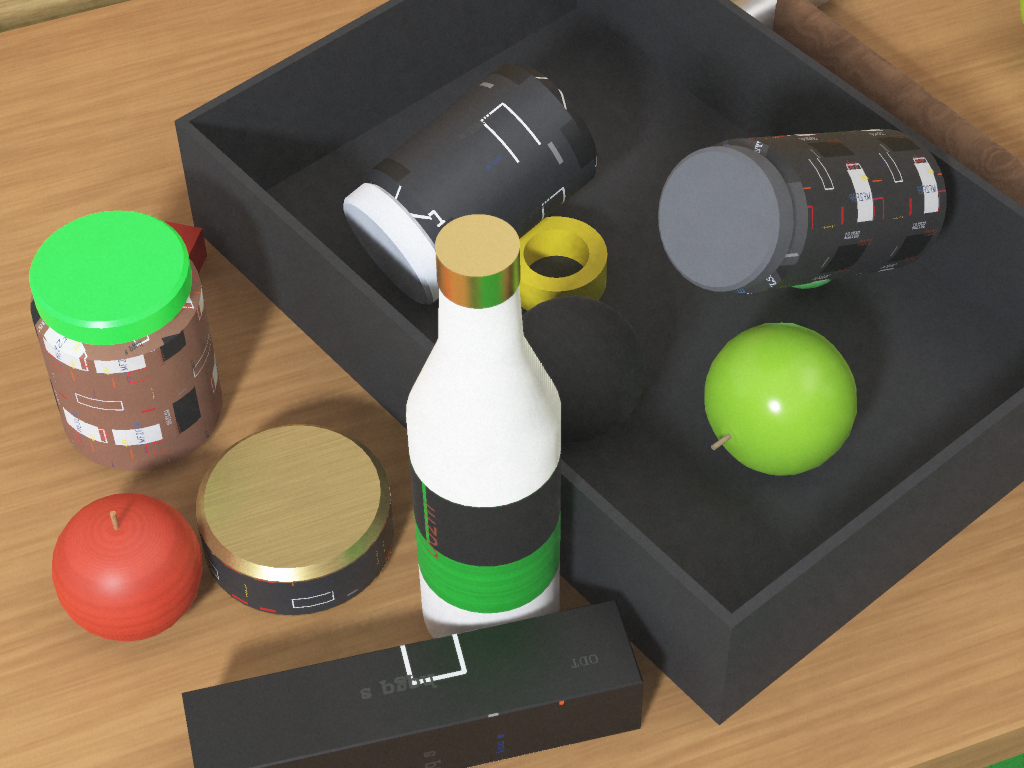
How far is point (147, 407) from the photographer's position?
0.928 metres

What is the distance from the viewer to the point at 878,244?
92.2cm

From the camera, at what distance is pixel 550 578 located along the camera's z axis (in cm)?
87.6

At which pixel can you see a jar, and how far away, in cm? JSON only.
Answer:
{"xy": [800, 209], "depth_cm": 86.6}

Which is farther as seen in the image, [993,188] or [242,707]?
[993,188]

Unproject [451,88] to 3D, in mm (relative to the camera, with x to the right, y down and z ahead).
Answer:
(-32, -158, 1123)

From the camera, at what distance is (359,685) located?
850 mm

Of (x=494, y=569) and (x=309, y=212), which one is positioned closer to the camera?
(x=494, y=569)

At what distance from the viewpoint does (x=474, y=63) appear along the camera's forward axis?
1130 millimetres

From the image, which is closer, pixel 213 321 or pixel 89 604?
pixel 89 604

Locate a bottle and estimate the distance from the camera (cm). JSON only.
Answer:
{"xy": [484, 444], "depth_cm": 78.7}

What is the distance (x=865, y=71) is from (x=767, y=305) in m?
0.157

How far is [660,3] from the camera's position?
3.598 ft

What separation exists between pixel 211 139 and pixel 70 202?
0.099 metres

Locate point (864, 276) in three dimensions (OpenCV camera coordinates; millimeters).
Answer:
(173, -53, 1034)

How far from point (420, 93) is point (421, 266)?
0.567 ft

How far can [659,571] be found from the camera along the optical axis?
0.846 m

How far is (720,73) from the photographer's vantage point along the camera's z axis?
108.8 cm

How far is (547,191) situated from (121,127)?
256 millimetres
